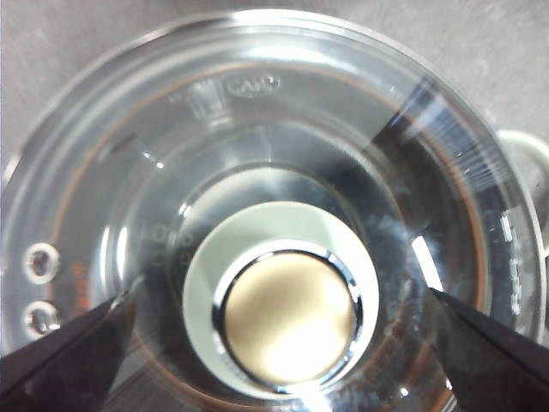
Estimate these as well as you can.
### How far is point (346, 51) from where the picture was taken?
18 cm

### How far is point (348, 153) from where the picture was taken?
26 cm

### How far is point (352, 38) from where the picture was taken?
17 cm

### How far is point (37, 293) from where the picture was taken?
17 cm

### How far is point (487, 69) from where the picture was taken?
32 cm

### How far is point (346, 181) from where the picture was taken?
27 cm

